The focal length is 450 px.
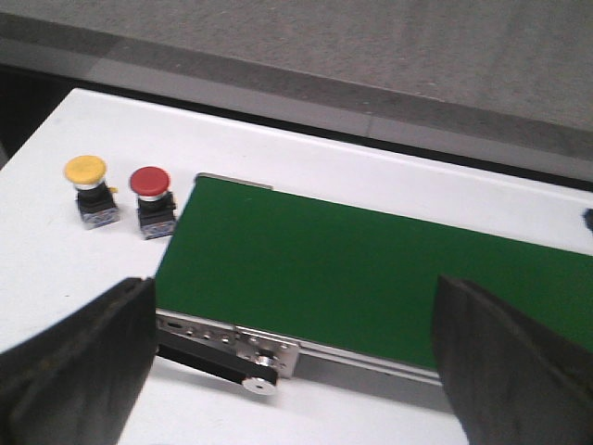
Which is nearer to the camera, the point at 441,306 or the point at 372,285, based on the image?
the point at 441,306

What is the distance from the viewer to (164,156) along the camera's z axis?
1.866 feet

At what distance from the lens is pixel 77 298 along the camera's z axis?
0.430 m

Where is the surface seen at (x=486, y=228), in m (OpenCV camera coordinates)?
(0.226, 0.032, 0.544)

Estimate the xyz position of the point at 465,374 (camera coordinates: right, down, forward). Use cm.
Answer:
(3.6, 3.7, 9.9)

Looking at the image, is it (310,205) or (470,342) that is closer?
(470,342)

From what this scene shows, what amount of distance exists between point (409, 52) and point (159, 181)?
34.9 cm

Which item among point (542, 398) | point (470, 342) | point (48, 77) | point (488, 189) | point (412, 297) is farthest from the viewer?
point (48, 77)

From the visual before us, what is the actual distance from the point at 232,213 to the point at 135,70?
0.301 m

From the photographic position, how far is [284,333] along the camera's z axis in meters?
0.356

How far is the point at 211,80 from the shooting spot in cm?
59.7

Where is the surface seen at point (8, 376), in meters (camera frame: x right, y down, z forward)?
(-0.041, 0.025, 0.065)

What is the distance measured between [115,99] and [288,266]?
392mm

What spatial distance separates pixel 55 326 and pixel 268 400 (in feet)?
1.115

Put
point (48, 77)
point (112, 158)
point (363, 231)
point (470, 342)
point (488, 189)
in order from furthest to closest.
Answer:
1. point (48, 77)
2. point (488, 189)
3. point (112, 158)
4. point (363, 231)
5. point (470, 342)

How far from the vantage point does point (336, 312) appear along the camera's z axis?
373mm

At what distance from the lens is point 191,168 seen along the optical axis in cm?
55.8

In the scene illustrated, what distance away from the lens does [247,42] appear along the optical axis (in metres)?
0.593

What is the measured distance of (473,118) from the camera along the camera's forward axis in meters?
0.561

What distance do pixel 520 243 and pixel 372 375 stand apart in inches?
7.45

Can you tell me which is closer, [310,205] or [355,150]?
[310,205]

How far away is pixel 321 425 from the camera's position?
14.95 inches

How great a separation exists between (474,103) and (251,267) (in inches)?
13.74
